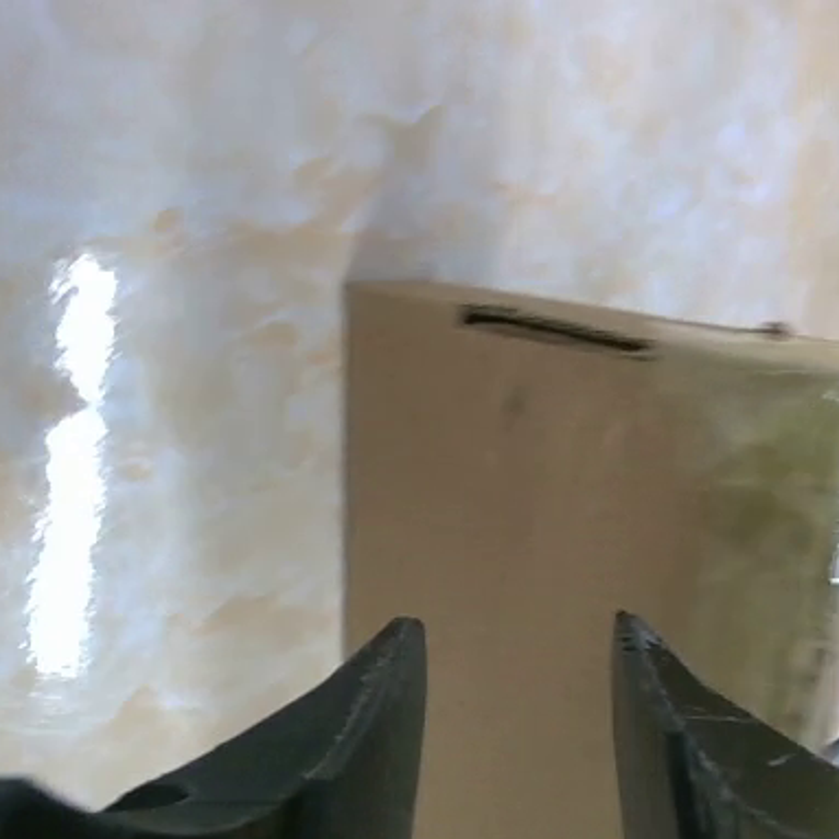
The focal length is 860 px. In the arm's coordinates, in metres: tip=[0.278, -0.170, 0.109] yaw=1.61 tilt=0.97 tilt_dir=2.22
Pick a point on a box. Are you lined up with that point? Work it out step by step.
Box: at (566, 465)
Spot straight below the gripper: (220, 514)
Gap right in the picture ≈ 0.039 m
Gap up in the picture ≈ 0.017 m
Picture right, in the arm's axes = (cos(yaw), sin(yaw)) = (cos(1.61), sin(1.61)) = (-0.039, 0.999)
Picture up, in the arm's axes = (-sin(yaw), cos(yaw)) = (-0.999, -0.039)
Move = gap right * picture right + gap up * picture up = 0.039 * (-0.039, 0.999) + 0.017 * (-0.999, -0.039) = (-0.019, 0.038) m
Goal = tip + move = (0.278, -0.170) + (-0.019, 0.038) = (0.259, -0.132) m
Length of the move = sqrt((-0.019)^2 + 0.038^2) = 0.042 m
Lined up (within 0.02 m)? 0.042 >= 0.02, so no
